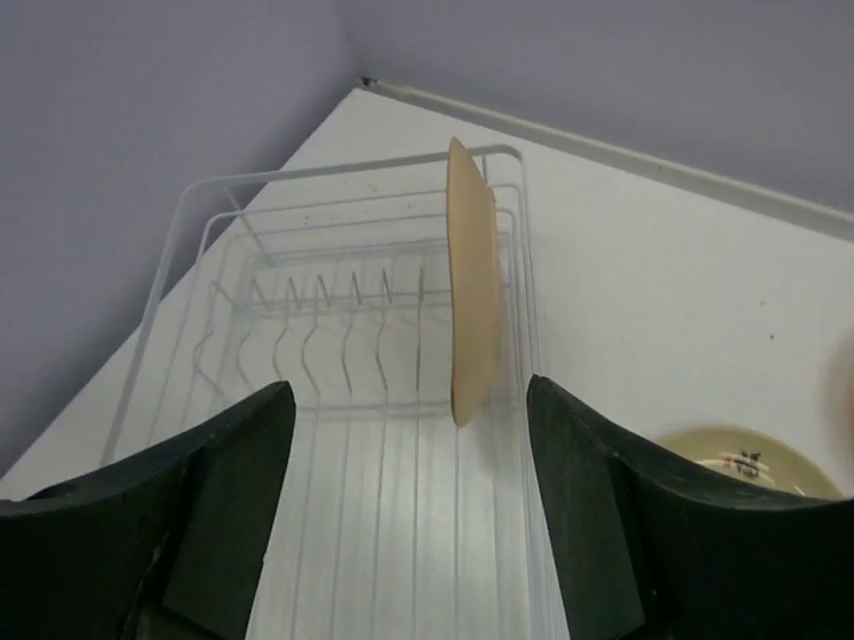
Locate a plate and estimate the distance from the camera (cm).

(474, 280), 32.5 cm

